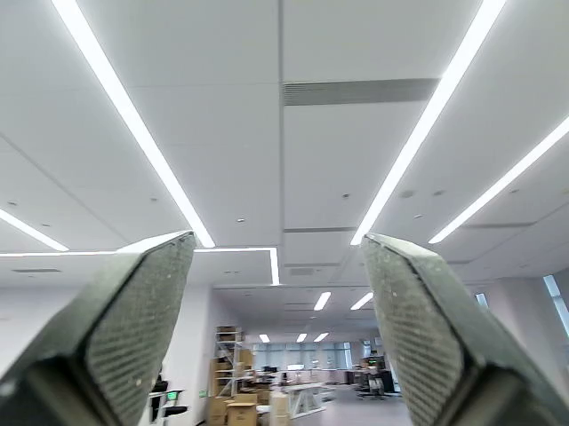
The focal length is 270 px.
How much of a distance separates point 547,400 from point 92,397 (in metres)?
0.078

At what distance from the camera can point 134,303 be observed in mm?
62

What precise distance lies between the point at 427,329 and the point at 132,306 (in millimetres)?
66

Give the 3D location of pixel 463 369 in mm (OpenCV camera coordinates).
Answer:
(33, 27, 50)

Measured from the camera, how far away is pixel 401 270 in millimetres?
70

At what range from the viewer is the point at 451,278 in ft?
0.205

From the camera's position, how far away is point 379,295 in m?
0.085

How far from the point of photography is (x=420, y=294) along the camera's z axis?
6.3 cm

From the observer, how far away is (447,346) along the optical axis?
0.177 ft

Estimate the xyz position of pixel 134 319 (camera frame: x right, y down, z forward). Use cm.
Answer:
(-3.4, 2.1, 6.1)

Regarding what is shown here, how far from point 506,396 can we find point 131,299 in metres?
0.075

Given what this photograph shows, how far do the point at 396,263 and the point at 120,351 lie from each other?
0.224ft

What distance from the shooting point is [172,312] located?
0.081m

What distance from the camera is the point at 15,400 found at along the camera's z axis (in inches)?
1.70

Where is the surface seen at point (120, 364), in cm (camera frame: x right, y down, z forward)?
(-3.4, 2.8, 5.6)

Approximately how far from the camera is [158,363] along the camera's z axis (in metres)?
0.074
